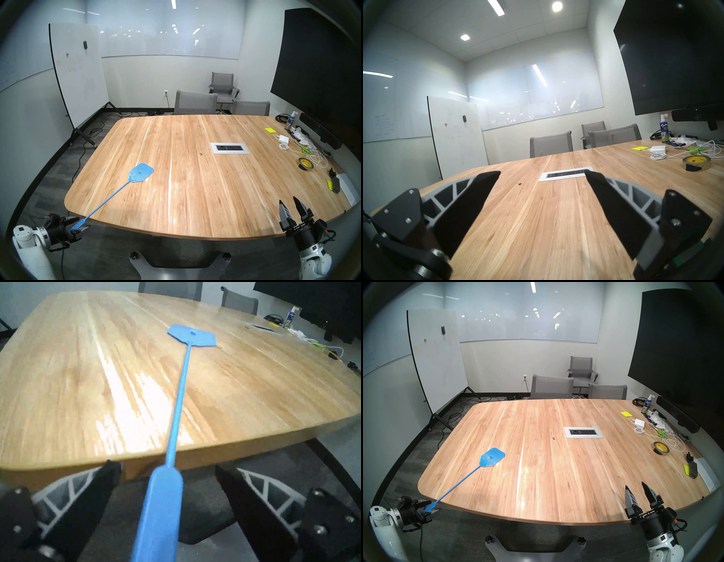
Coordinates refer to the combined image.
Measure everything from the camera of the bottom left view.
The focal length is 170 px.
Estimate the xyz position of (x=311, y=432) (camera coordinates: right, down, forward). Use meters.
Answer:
(0.180, 0.014, 0.216)

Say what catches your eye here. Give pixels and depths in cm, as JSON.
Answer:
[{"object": "blue fly swatter", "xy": [191, 338], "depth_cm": 32.9}]

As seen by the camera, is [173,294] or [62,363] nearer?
[62,363]

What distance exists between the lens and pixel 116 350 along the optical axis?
0.231 meters

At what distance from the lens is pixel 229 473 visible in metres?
0.104

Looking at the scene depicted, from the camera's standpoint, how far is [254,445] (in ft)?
0.558

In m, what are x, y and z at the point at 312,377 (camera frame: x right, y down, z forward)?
(0.310, -0.104, 0.364)

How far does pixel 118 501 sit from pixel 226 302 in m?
1.538

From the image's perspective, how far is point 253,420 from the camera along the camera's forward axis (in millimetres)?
179

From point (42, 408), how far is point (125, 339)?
0.623 ft

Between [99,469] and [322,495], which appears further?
[99,469]

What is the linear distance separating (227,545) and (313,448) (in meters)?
1.271

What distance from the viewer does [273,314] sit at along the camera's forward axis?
4.835ft

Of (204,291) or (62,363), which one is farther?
(204,291)

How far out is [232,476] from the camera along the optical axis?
0.330ft

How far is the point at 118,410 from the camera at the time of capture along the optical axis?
0.477 feet

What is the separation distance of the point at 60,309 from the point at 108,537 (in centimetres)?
83.7

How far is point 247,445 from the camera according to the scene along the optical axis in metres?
0.164
